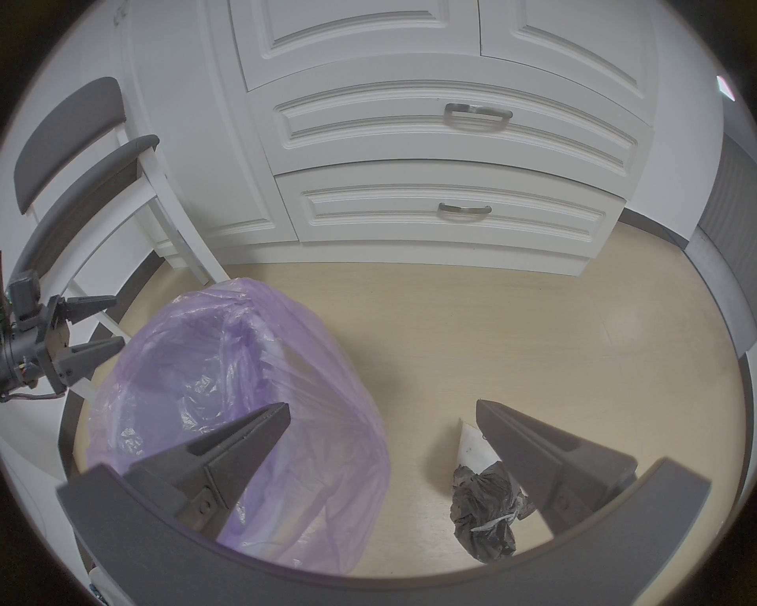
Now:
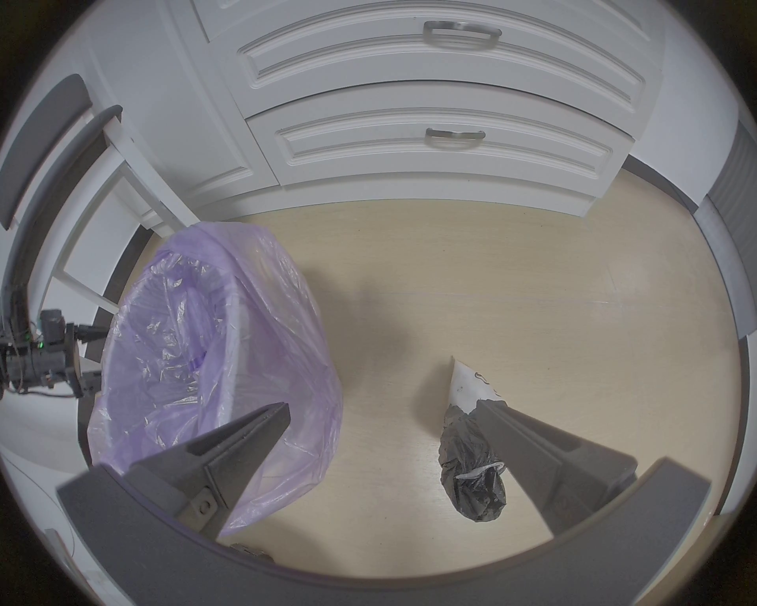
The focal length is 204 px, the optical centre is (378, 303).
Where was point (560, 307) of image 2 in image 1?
[560, 366]
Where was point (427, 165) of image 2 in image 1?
[438, 235]
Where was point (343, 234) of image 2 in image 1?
[356, 294]
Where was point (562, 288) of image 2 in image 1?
[561, 348]
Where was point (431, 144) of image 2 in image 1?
[442, 217]
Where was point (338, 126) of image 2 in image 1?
[360, 194]
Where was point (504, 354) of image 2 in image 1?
hidden
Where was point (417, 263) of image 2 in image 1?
[426, 328]
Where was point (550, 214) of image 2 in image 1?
[548, 277]
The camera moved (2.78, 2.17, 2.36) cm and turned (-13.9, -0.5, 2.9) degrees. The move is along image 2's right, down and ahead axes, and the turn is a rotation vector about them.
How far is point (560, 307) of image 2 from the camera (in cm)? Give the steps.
Match in image 1: (560, 366)
Lens distortion: too large to triangulate
Depth ≈ 30.3 cm
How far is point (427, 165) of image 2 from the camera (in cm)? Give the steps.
Match in image 1: (438, 235)
Lens distortion: too large to triangulate
Depth ≈ 36.4 cm
